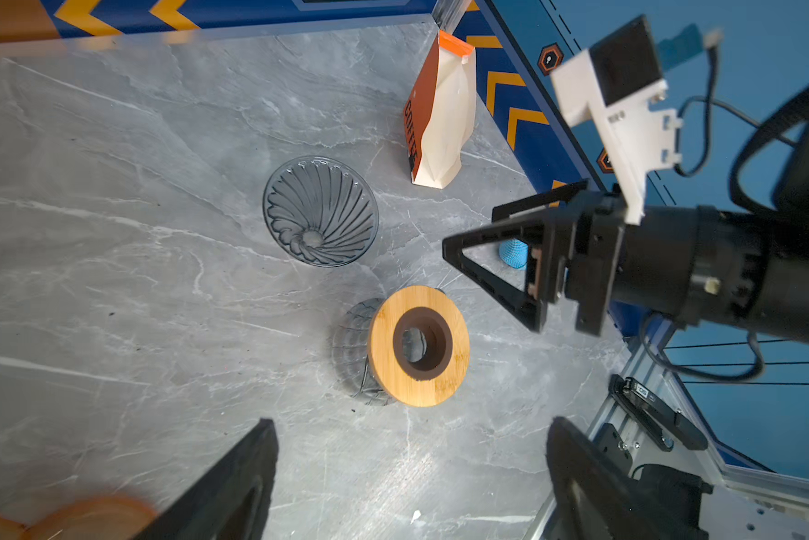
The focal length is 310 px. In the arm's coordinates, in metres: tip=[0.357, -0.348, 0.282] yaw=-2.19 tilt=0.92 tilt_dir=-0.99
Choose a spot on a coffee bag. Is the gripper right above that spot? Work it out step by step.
Coffee bag: at (440, 115)
Where the gripper would land: (301, 402)
Offset right in the image ≈ 0.120 m
Offset up in the image ≈ 0.316 m
Image right, in the arm's axes = (cos(yaw), sin(yaw)) = (cos(-2.19), sin(-2.19)) = (-0.580, -0.814)
Image up, in the arm's axes = (-sin(yaw), cos(yaw)) = (0.814, -0.580)
Move = offset right · image right + offset up · image up = 0.120 · (-0.580, -0.814) + 0.316 · (0.814, -0.580) = (0.188, -0.281) m
New position = tip + move = (0.357, -0.348) + (0.188, -0.281) = (0.545, -0.629) m
Distance to move = √(0.188² + (-0.281)²) = 0.338 m
Lined up (within 0.02 m)? 0.338 ≥ 0.02, so no
